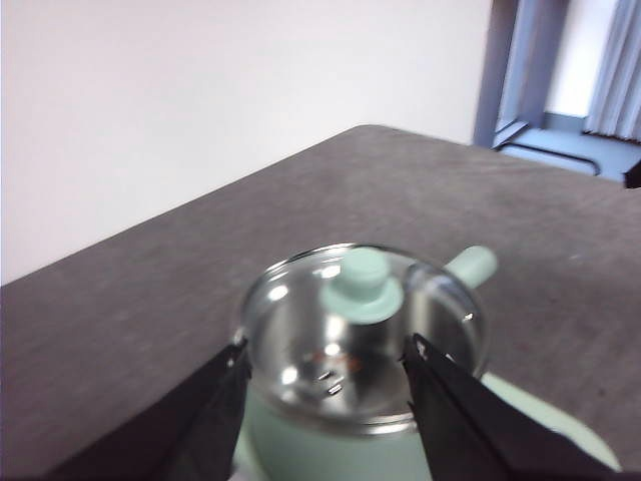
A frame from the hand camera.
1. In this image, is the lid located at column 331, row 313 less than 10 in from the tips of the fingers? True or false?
True
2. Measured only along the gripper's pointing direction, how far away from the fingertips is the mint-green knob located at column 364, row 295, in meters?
0.14 m
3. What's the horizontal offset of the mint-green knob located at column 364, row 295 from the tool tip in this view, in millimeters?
Right: 20 mm
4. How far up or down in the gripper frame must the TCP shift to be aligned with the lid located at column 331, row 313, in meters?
Down: 0.07 m
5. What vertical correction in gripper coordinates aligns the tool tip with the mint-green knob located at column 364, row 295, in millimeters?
Down: 54 mm
